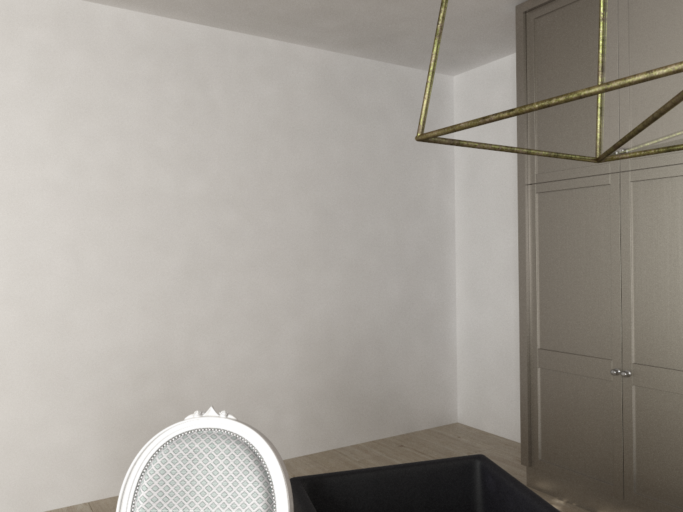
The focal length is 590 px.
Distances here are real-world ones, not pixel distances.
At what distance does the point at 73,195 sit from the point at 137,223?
0.31 meters

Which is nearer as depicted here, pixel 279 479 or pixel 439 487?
pixel 279 479

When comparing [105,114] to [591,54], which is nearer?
[591,54]

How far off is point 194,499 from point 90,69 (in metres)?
2.32

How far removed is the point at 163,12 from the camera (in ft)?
9.65

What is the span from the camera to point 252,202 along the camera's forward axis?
10.7ft

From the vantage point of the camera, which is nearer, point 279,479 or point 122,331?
point 279,479

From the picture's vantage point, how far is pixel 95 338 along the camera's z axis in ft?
9.24

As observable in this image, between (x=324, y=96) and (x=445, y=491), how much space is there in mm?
2510

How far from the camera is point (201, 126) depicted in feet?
10.2

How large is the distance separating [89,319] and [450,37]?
2.43 meters

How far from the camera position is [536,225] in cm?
285

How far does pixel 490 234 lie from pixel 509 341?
0.69 m

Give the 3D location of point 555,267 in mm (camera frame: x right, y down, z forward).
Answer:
(999, 51, 2764)

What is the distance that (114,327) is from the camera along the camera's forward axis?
2.86m

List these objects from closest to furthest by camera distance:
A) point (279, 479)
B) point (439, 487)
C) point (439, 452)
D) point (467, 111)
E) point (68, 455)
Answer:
point (279, 479)
point (439, 487)
point (68, 455)
point (439, 452)
point (467, 111)

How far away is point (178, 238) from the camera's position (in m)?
3.03

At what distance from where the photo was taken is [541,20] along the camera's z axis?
9.23 ft

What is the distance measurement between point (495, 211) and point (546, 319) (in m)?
1.11

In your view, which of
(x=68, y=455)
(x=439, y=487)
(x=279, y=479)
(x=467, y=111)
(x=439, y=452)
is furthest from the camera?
(x=467, y=111)

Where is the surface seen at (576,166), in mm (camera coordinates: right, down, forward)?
(1058, -404, 2662)

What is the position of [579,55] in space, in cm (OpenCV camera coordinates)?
(106, -90, 264)

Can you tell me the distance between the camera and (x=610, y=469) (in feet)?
8.32
